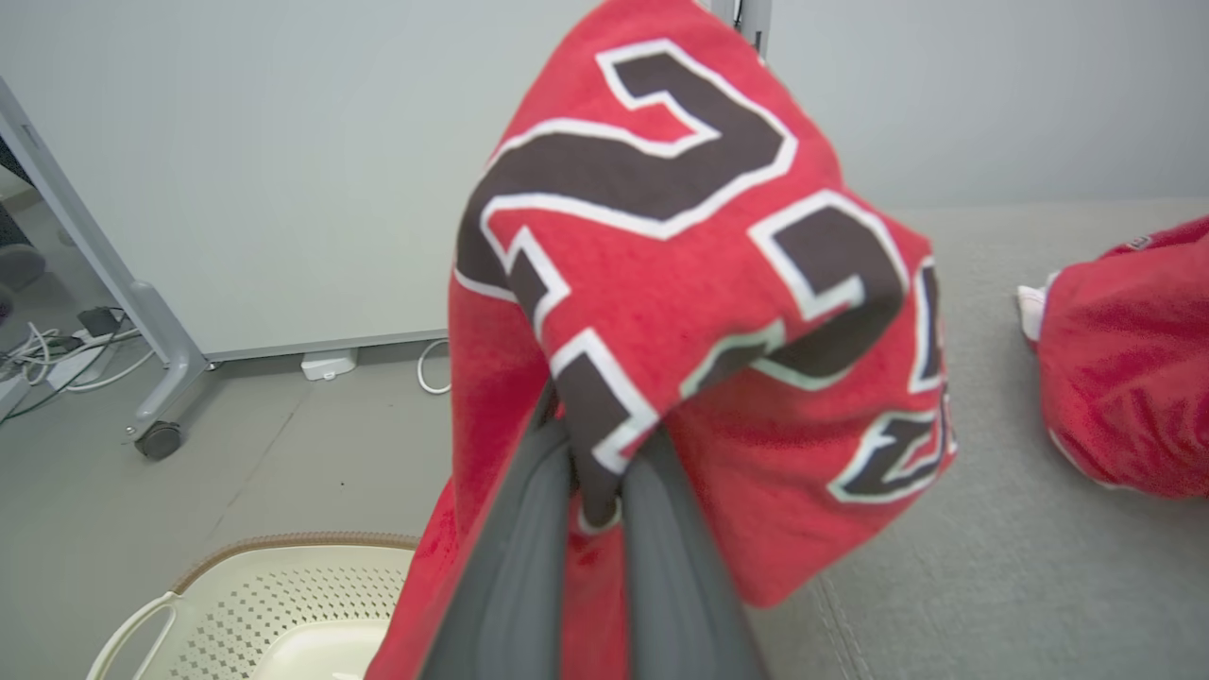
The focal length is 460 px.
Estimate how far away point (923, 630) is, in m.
0.177
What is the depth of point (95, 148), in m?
0.625
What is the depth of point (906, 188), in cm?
73.8
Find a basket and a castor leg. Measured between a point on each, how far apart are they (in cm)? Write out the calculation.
Basket: pixel (275, 605), depth ≈ 47.9 cm
Castor leg: pixel (156, 438), depth ≈ 73.5 cm
Gap across the image ≈ 40.7 cm
Depth gap = 73.5 − 47.9 = 25.6 cm
Total distance = √(gap across the image² + depth gap²) = √(40.7² + 25.6²) = 48.1 cm
